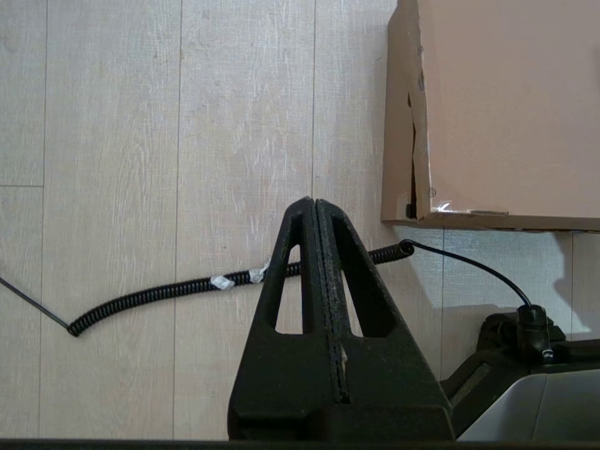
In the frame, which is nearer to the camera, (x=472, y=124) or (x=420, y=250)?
(x=472, y=124)

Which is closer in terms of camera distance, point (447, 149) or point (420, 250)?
point (447, 149)

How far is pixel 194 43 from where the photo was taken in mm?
644

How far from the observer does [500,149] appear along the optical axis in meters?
0.483

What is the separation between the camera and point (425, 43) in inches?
20.18

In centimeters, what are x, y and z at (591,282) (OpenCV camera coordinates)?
(47.8, 9.5, 69.4)

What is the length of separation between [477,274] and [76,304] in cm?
65.1

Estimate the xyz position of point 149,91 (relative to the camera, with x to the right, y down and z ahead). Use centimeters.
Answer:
(-24.2, -21.2, 63.9)

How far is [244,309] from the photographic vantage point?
0.650 metres

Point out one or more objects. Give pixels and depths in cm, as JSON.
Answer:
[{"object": "shoebox", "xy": [535, 107], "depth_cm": 50.1}]

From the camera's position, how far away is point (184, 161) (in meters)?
0.645

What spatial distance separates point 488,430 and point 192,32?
665 millimetres

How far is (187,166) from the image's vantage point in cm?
64.5

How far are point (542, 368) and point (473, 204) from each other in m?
0.178

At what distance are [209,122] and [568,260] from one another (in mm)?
629

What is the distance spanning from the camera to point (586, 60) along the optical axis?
1.712ft

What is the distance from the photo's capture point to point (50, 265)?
628mm
